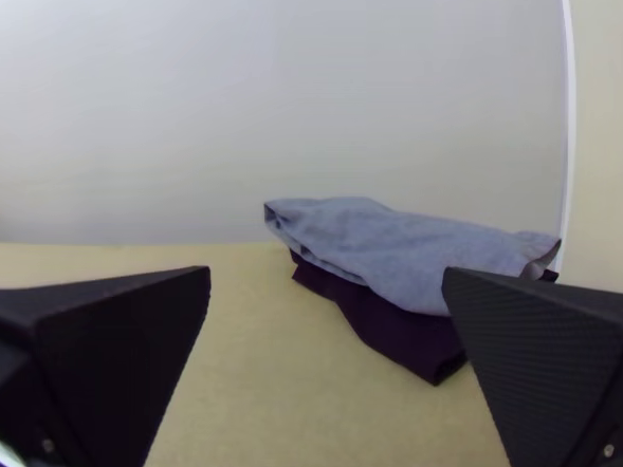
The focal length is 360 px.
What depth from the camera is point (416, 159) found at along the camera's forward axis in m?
0.624

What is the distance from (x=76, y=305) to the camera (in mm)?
52

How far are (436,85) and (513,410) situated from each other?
24.51 inches

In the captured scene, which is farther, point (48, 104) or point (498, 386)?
point (48, 104)

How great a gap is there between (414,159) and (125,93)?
553 millimetres

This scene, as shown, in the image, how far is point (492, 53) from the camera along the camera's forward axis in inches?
21.95

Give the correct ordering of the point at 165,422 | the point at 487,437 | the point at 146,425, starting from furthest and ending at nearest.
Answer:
the point at 165,422, the point at 487,437, the point at 146,425

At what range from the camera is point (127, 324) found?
0.066m

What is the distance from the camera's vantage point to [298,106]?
0.594 m

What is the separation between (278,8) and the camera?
0.535 metres

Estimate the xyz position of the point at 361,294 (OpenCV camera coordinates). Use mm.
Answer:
(47, 59, 345)

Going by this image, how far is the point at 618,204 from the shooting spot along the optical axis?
51.0 cm

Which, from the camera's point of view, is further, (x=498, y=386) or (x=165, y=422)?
(x=165, y=422)

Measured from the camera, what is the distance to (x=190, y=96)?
58.6 centimetres

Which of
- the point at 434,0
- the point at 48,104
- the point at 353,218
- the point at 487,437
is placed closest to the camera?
the point at 487,437

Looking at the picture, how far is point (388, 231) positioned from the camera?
0.377m

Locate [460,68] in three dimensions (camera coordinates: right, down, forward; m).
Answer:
(0.271, -0.295, 0.569)

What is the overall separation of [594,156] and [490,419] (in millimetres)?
620

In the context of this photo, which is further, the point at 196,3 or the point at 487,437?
the point at 196,3

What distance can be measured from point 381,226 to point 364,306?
9.9cm

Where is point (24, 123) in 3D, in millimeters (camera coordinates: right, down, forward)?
(-641, -213, 589)

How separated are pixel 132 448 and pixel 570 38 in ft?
2.780

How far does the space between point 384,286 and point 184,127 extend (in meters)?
0.472
